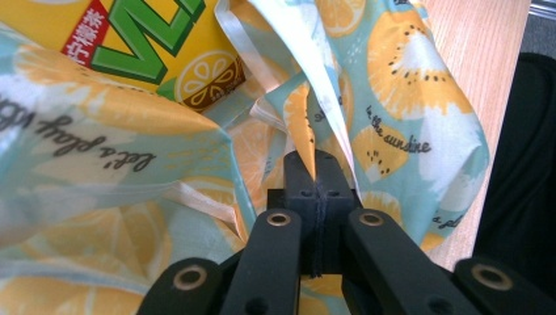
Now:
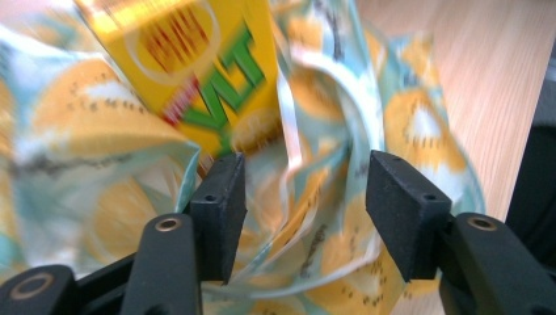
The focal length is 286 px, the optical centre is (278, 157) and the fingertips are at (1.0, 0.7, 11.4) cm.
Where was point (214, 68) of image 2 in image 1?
out of view
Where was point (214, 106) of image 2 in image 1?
[137, 43]
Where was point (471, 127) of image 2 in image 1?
[456, 55]
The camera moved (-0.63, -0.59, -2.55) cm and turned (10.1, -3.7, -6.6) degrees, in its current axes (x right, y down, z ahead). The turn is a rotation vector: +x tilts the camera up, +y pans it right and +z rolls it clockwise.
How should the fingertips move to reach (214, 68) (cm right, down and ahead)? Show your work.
Same point in image 1: out of view, so can't triangulate
Depth by eye ≈ 12.1 cm
Right of the camera = (x - centre x) * depth / focal length = (214 - 278) * 12.1 / 286 = -2.7 cm
Down from the camera = (y - centre y) * depth / focal length = (68 - 157) * 12.1 / 286 = -3.8 cm
From the fingertips = (right, down, depth) - fingertips = (-2.7, -3.8, 12.1) - (1.0, 0.7, 11.4) = (-3.7, -4.5, 0.7) cm
Between the fingers? no
